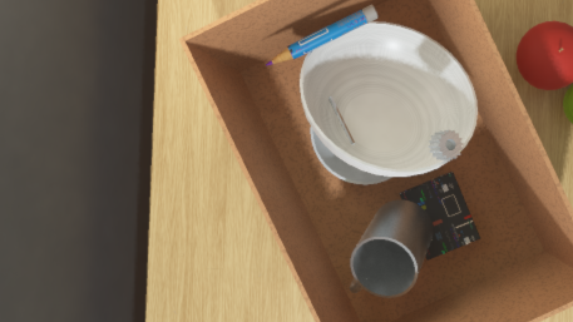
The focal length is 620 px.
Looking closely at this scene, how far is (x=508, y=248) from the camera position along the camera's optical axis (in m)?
0.754

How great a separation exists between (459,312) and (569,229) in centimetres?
17.1

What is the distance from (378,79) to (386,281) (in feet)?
0.780

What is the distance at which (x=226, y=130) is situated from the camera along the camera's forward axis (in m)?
0.588

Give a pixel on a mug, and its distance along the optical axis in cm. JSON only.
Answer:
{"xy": [388, 258], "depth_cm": 73.9}

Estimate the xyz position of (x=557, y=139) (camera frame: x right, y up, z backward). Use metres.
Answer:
(0.342, 0.028, -0.746)

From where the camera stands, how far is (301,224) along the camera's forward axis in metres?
0.714

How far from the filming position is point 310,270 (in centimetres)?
64.3

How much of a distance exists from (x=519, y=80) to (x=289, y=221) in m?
0.348

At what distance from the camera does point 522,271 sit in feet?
2.320

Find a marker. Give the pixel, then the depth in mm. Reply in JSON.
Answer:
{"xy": [326, 34], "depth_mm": 657}

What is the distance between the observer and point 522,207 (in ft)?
2.464

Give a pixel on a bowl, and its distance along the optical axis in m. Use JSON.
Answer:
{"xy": [386, 98], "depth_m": 0.726}

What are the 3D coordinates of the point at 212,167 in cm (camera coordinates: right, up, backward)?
(-9.2, -0.8, -81.7)

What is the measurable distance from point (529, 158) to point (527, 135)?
42mm

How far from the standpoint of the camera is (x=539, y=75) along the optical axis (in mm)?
690

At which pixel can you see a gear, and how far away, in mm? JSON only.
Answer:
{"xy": [445, 144], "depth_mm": 602}

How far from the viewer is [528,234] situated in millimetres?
750
